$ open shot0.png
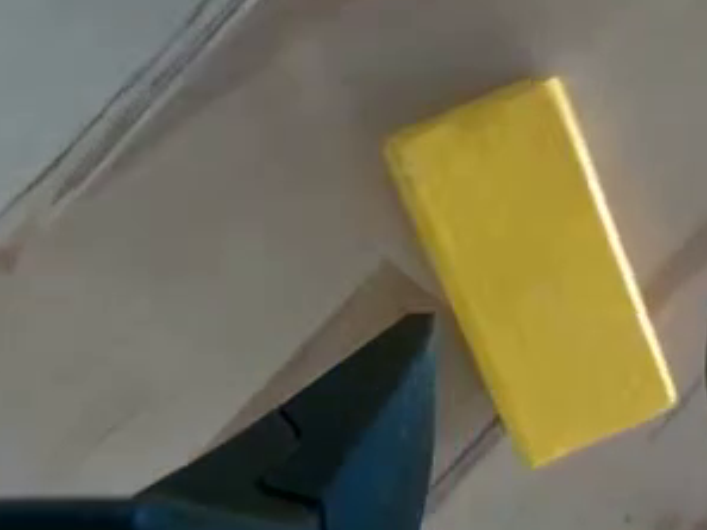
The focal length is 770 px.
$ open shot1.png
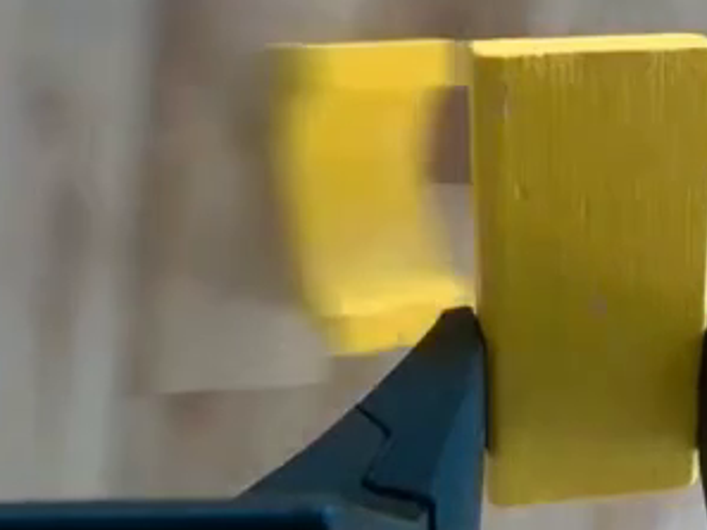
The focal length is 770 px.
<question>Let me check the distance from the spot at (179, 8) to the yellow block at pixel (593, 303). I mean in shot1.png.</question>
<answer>4.4 in</answer>
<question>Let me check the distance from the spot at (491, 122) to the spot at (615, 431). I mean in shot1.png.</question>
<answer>1.7 in</answer>
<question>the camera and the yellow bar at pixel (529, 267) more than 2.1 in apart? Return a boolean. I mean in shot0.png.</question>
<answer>true</answer>
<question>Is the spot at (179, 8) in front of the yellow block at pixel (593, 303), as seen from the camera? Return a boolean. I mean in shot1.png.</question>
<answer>false</answer>
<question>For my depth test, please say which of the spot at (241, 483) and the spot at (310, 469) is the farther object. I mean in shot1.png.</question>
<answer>the spot at (241, 483)</answer>
